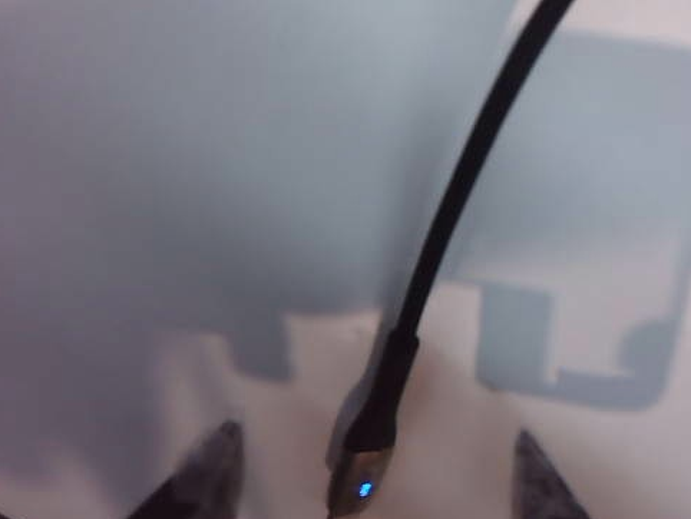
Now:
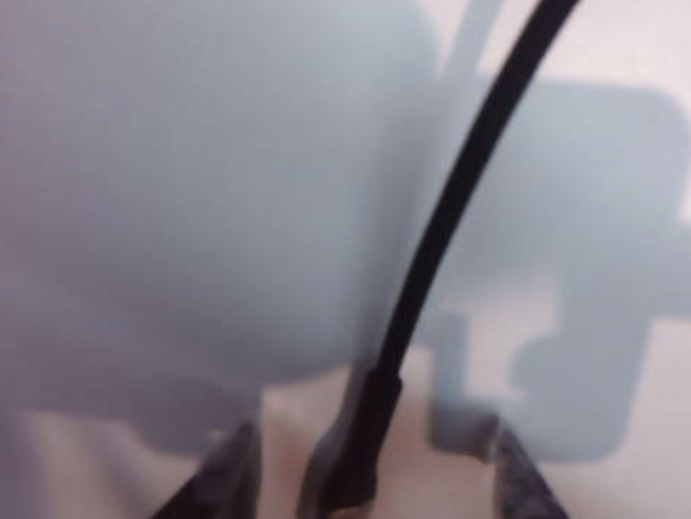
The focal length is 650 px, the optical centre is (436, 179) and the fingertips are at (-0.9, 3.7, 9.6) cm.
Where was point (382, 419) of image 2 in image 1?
[401, 370]
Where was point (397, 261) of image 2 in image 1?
[424, 224]
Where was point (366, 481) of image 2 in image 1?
[388, 426]
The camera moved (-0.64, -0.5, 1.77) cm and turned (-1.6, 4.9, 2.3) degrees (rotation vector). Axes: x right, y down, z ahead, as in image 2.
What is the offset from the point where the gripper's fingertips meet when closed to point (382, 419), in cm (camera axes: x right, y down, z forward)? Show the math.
Match in image 1: (401, 370)
Lens distortion: small
Without the rotation = (401, 370) rotated by (1.6, -4.9, -2.3) degrees = (353, 354)
Disparity in y = 354 − 419 = -65 px
Pixels from centre = 354 − 179 = 175 px
Depth = (focal length × move down − pixels from centre × move ahead) ÷ disparity = (650 × (-0.5) − 175 × 1.77) ÷ (-65) = (-325 − 309.75) ÷ (-65) = -634.75 ÷ (-65) = 9.8 cm
Right of the camera = (x − centre x) × depth ÷ focal length = (382 − 436) × 9.8 ÷ 650 = -0.8 cm
Down from the camera = (y − centre y) × depth ÷ focal length = (419 − 179) × 9.8 ÷ 650 = 3.6 cm
Offset = (right, down, depth) − fingertips = (-0.8, 3.6, 9.8) − (-0.9, 3.7, 9.6) = (0.1, -0.1, 0.2) cm
Between the fingers? yes
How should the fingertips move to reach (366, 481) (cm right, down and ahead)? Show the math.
Match in image 1: (388, 426)
Lens distortion: small
Without the rotation = (388, 426) rotated by (1.6, -4.9, -2.3) degrees = (342, 410)
Disparity in y = 410 − 481 = -71 px
Pixels from centre = 410 − 179 = 231 px
Depth = (focal length × move down − pixels from centre × move ahead) ÷ disparity = (650 × (-0.5) − 231 × 1.77) ÷ (-71) = (-325 − 408.87) ÷ (-71) = -733.87 ÷ (-71) = 10.3 cm
Right of the camera = (x − centre x) × depth ÷ focal length = (366 − 436) × 10.3 ÷ 650 = -1.1 cm
Down from the camera = (y − centre y) × depth ÷ focal length = (481 − 179) × 10.3 ÷ 650 = 4.8 cm
Offset = (right, down, depth) − fingertips = (-1.1, 4.8, 10.3) − (-0.9, 3.7, 9.6) = (-0.2, 1.1, 0.7) cm
Between the fingers? maybe
